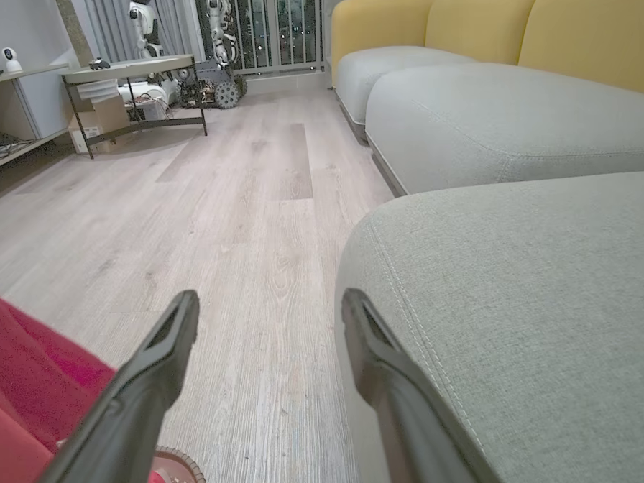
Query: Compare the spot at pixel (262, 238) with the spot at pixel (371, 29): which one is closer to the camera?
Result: spot at pixel (262, 238)
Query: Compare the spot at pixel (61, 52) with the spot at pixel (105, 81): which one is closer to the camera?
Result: spot at pixel (105, 81)
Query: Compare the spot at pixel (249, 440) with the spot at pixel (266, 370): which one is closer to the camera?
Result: spot at pixel (249, 440)
